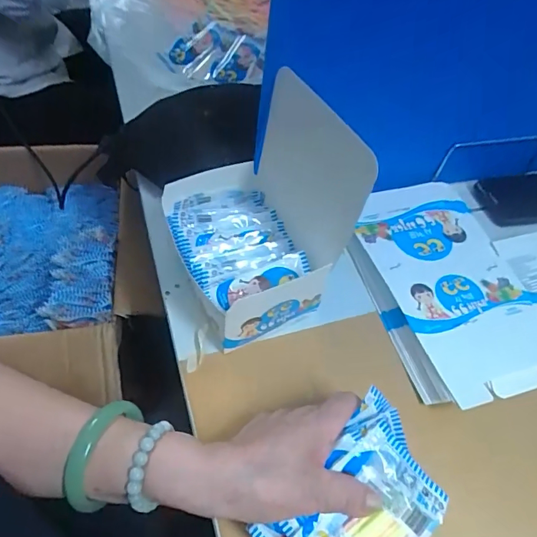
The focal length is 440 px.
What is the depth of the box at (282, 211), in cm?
39.1
